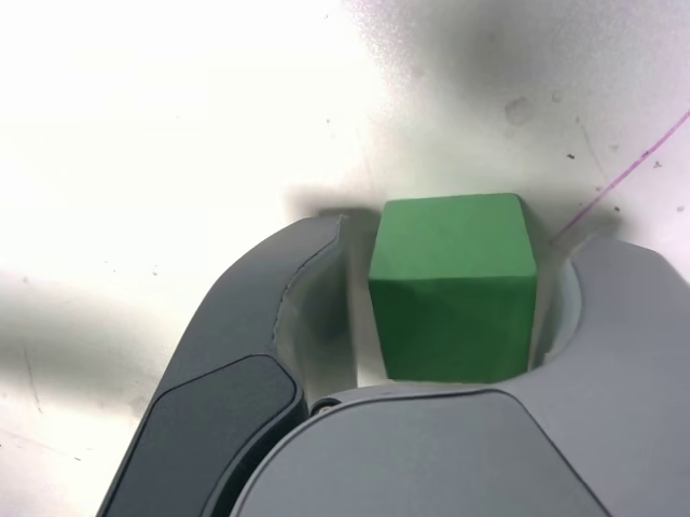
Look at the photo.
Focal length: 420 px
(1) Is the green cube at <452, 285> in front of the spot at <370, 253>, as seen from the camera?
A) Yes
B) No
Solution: A
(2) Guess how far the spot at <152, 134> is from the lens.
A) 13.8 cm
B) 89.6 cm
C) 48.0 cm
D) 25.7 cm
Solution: A
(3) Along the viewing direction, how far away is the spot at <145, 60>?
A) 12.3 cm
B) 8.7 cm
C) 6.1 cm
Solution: A
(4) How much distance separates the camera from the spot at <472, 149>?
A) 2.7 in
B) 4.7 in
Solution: B
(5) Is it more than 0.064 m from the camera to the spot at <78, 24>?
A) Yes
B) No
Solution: A
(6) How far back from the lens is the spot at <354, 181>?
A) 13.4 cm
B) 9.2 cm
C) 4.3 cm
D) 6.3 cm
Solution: A
